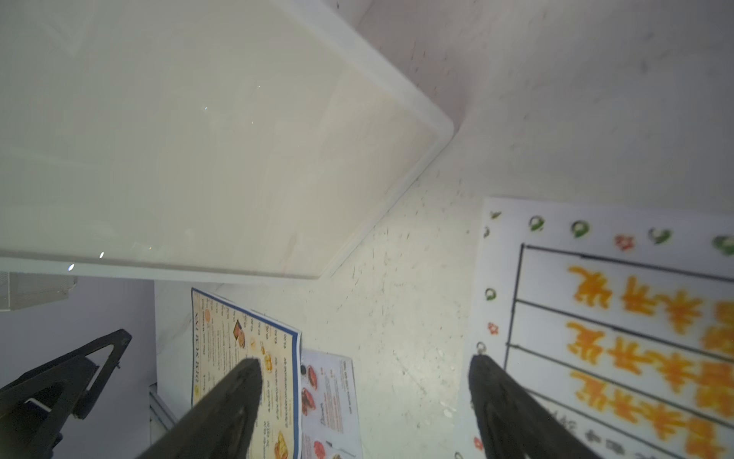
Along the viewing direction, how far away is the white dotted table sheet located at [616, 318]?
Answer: Looks like 12.1cm.
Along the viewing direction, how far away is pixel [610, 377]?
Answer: Looks like 12.2cm.
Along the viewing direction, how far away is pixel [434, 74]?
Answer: Looks like 17.4cm.
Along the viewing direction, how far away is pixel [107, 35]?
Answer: Looks like 7.2cm.
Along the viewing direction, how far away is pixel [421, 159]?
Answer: Looks like 16.6cm.
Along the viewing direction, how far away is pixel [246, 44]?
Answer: Looks like 8.5cm.
